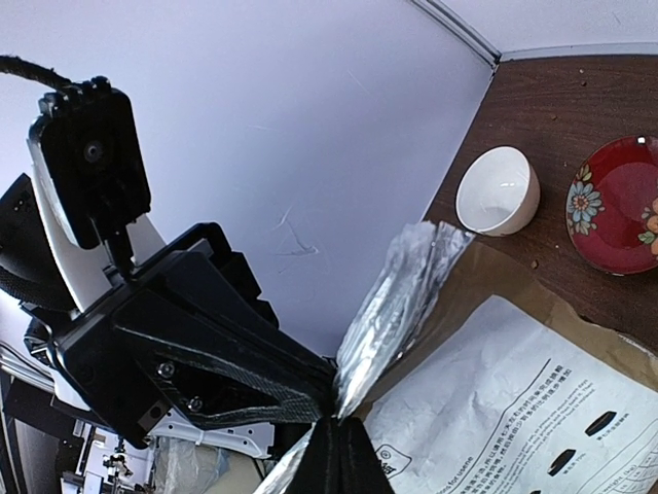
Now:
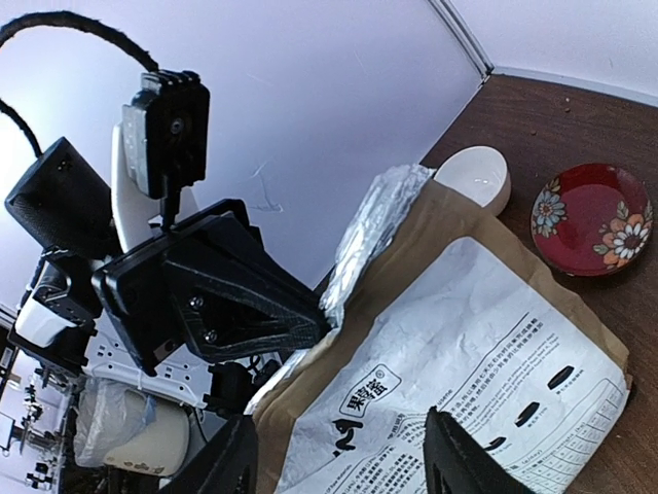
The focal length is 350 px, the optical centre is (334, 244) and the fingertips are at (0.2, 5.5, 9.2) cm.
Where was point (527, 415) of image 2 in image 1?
[562, 462]
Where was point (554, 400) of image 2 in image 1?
[595, 446]
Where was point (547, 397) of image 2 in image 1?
[585, 444]
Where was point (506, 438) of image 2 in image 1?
[541, 491]
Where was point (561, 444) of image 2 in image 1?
[608, 487]
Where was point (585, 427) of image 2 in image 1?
[637, 469]
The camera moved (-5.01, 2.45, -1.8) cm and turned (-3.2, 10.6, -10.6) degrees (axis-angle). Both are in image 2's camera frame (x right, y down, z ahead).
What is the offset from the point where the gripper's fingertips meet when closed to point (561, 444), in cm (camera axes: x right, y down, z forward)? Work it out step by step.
Same point in image 1: (608, 487)
Lens distortion: noticeable, but triangulation still works here
With the camera's turn undone = (608, 487) rotated by (3.2, -10.6, 10.6) degrees = (470, 471)
Shift in x = 470 − 561 = -91 px
Pixels from centre = 470 − 334 = 136 px
Depth = (focal length × move right − pixels from centre × move ahead) ÷ shift = (350 × (-5.01) − 136 × (-1.8)) ÷ (-91) = (-1753.5 − (-244.8)) ÷ (-91) = -1508.7 ÷ (-91) = 16.6 cm
Right of the camera ≈ 14.7 cm
Down from the camera ≈ 12.9 cm
Offset = (right, down, depth) − fingertips = (14.7, 12.9, 16.6) − (0.2, 5.5, 9.2) = (14.5, 7.4, 7.4) cm
Would closing now pinch that exact spot? no
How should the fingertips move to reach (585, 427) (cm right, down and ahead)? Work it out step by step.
Same point in image 1: (637, 469)
Lens distortion: noticeable, but triangulation still works here
With the camera's turn undone = (637, 469) rotated by (3.2, -10.6, 10.6) degrees = (495, 457)
Shift in x = 495 − 585 = -90 px
Pixels from centre = 495 − 334 = 161 px
Depth = (focal length × move right − pixels from centre × move ahead) ÷ shift = (350 × (-5.01) − 161 × (-1.8)) ÷ (-90) = (-1753.5 − (-289.8)) ÷ (-90) = -1463.7 ÷ (-90) = 16.3 cm
Right of the camera ≈ 16.2 cm
Down from the camera ≈ 11.8 cm
Offset = (right, down, depth) − fingertips = (16.2, 11.8, 16.3) − (0.2, 5.5, 9.2) = (16.0, 6.3, 7.1) cm
Would closing now pinch that exact spot? no
